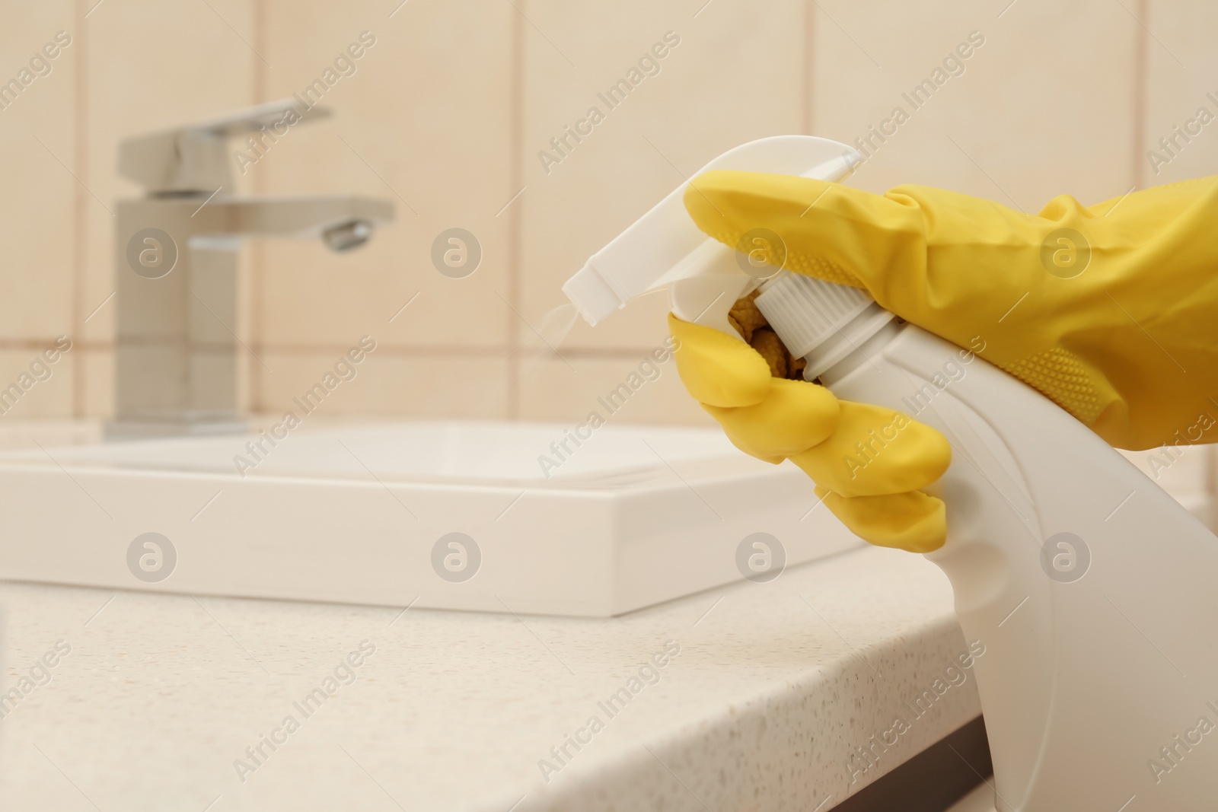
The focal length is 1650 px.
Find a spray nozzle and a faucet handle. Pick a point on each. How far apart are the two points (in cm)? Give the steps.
Spray nozzle: pixel (690, 247), depth: about 49.4 cm
Faucet handle: pixel (204, 146), depth: about 82.1 cm
Difference across the image: about 23.9 cm
Depth difference = 82.1 - 49.4 = 32.7 cm
Total distance = sqrt(difference across the image^2 + depth difference^2) = sqrt(23.9^2 + 32.7^2) = 40.5 cm
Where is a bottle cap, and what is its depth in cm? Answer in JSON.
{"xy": [820, 318], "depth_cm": 48.7}
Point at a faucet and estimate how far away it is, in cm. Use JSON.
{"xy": [201, 267], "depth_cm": 83.3}
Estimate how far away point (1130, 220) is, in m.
0.500
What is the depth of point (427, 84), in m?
1.005
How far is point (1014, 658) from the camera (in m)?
0.483
